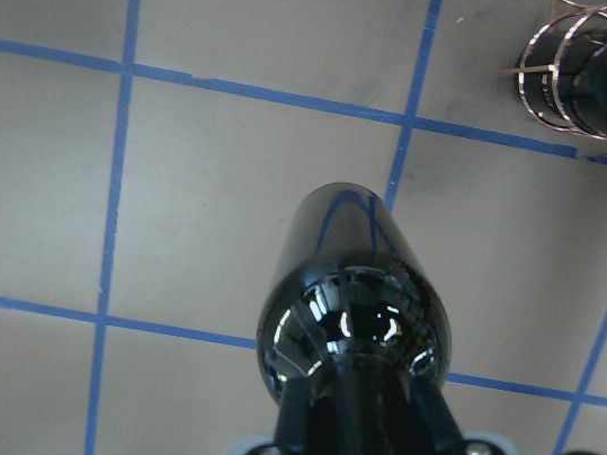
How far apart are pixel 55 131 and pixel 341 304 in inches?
15.12

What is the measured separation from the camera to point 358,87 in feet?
1.452

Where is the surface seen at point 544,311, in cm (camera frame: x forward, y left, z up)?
(49.7, -23.4, -8.1)

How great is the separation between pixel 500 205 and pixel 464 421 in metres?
0.231

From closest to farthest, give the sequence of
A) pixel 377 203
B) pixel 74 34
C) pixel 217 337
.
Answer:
pixel 377 203 → pixel 74 34 → pixel 217 337

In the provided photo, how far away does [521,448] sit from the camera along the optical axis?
21.36 inches

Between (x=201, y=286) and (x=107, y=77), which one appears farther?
(x=201, y=286)

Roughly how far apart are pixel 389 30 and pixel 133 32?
0.213m

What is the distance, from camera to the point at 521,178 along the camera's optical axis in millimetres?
461

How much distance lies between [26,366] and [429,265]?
1.347ft

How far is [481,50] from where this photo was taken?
1.412 ft

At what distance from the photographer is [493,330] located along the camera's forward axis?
50.5 cm

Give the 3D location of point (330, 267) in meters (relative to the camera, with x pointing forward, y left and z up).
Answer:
(0.187, -0.010, -0.014)

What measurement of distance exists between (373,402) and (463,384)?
1.393 feet

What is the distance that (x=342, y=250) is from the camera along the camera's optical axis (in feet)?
0.638

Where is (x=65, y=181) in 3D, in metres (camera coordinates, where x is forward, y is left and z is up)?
(0.475, 0.213, 0.041)

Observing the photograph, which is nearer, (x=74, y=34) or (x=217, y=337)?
(x=74, y=34)

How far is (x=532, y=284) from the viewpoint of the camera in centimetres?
48.9

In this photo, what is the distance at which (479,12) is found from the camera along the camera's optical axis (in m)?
0.422

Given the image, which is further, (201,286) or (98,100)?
(201,286)

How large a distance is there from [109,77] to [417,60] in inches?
10.32

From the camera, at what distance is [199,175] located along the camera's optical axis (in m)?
0.470

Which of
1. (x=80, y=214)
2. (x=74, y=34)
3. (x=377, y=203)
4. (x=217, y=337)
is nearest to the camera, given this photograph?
(x=377, y=203)
